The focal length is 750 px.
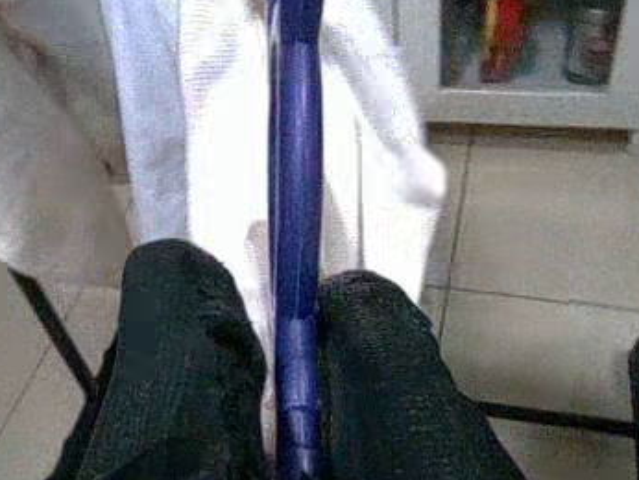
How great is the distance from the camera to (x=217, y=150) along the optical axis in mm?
124

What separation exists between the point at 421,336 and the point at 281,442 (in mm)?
19

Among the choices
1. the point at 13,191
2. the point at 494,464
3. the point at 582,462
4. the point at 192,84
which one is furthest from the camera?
the point at 582,462

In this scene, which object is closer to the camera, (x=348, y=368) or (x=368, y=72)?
(x=348, y=368)

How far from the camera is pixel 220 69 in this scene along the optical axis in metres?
0.131

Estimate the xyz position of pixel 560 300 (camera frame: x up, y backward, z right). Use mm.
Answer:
(-78, -1014, 309)

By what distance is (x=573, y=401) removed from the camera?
92.4 cm

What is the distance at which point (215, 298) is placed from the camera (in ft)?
0.265

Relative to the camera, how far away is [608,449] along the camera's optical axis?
88.0 cm

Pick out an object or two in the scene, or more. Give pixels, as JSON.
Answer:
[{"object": "purple hanger", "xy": [292, 159]}]

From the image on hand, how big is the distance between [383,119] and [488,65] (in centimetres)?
105.8

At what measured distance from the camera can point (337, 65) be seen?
0.446ft

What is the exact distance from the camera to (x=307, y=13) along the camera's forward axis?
0.101m

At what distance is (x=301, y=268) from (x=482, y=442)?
35 mm

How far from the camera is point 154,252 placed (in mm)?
92

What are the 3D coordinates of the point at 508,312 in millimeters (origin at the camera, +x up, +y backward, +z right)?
(-95, -1012, 244)

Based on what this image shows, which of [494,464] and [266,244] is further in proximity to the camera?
[266,244]

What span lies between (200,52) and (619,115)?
1.075m
